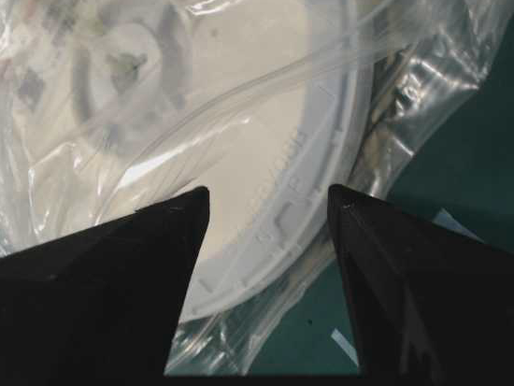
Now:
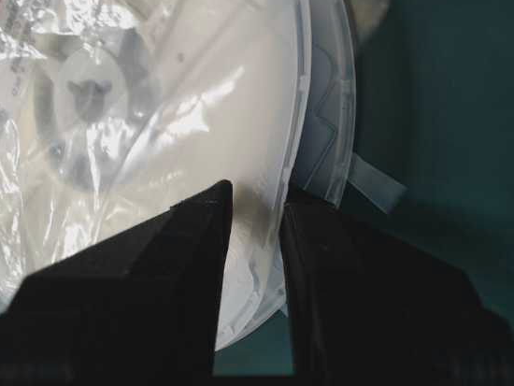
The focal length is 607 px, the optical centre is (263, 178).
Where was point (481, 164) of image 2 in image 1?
out of view
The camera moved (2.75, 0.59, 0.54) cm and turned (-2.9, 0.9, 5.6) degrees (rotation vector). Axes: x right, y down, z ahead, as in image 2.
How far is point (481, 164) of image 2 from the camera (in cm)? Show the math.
Same point in image 1: out of view, so can't triangulate
Depth ≈ 13.8 cm
